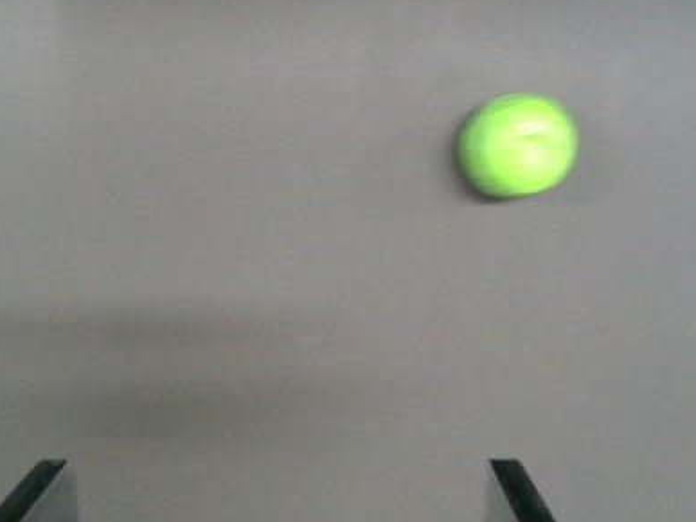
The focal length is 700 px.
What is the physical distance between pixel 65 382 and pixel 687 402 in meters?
0.509

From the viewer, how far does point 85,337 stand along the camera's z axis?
1.815ft

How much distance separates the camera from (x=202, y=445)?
57.5 cm

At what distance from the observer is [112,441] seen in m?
0.571

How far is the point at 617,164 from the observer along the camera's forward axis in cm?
54.5

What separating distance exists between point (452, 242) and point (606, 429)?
0.204 metres

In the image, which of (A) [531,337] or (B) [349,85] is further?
(A) [531,337]

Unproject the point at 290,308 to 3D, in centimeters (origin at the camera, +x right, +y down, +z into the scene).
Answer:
(-4.6, 3.8, 55.6)

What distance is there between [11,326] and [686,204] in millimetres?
544

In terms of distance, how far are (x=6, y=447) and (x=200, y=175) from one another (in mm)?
282

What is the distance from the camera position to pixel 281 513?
58.9 centimetres

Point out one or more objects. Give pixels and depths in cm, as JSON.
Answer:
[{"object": "apple", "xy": [518, 144], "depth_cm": 46.5}]

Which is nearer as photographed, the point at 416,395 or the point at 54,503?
the point at 54,503

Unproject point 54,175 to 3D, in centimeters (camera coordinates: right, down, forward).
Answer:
(-22.8, -6.6, 52.8)

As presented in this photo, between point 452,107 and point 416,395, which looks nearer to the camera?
point 452,107

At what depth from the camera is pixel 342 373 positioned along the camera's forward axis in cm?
56.8

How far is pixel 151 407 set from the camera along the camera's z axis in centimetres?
56.7

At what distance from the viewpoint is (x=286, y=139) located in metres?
0.530
